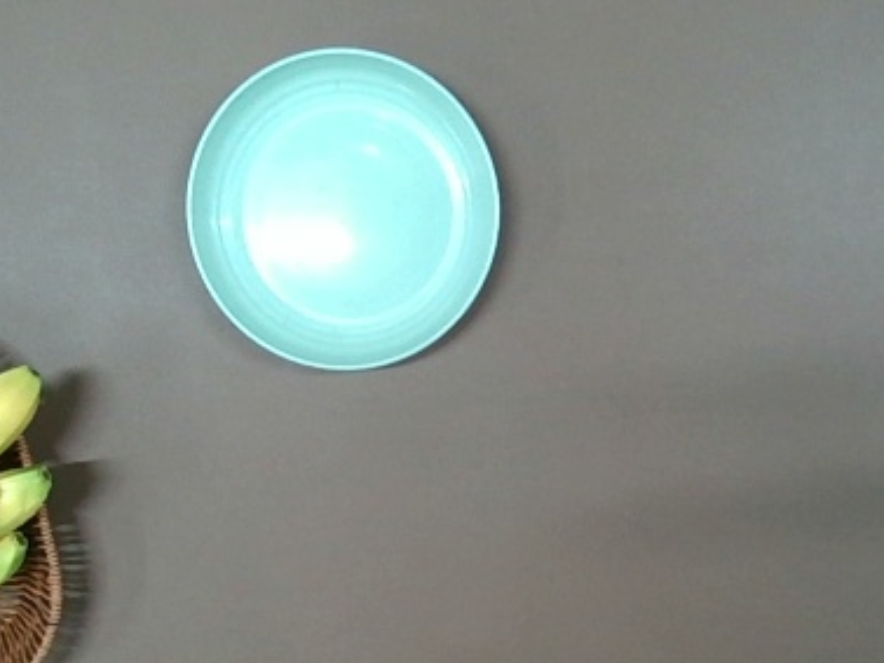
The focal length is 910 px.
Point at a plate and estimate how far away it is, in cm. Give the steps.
Pixel: (343, 204)
Opposite edges: (342, 50), (342, 368)
Size in the image = 368 - 50 = 318 px
Real size: about 19.8 cm
Depth = focal length * real size / size in the image = 910 * 19.8 / 318 = 56.7 cm
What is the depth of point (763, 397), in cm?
61.5
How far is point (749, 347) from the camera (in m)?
0.609
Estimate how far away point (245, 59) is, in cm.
58.3
